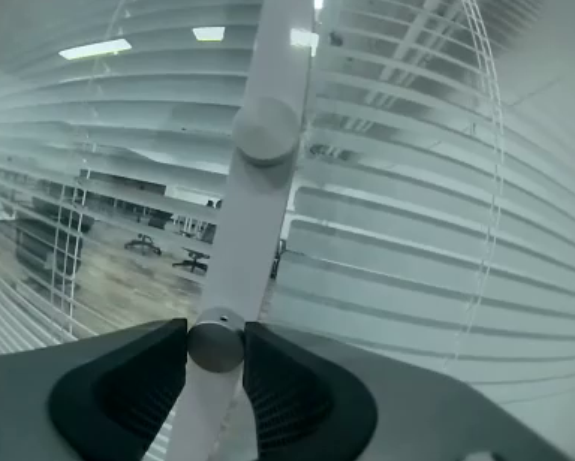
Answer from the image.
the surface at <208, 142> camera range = 15 cm
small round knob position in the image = <217, 349>
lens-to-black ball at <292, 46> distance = not visible
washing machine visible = NO
